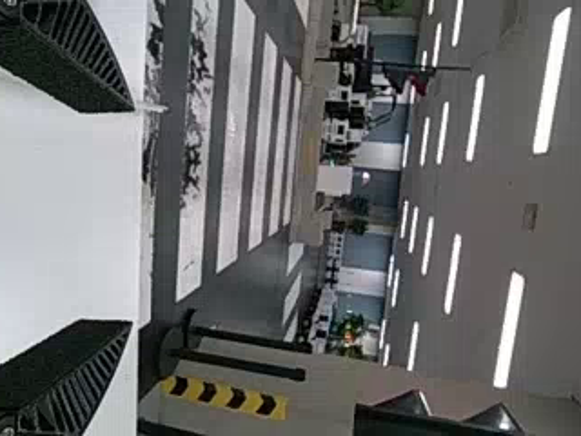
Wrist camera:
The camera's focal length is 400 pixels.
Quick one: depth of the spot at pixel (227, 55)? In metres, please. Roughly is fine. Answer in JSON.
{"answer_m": 2.97}
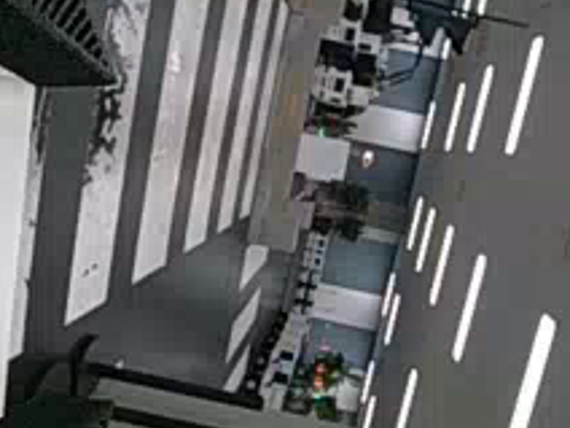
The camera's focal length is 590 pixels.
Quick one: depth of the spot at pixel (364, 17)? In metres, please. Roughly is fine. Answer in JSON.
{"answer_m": 9.00}
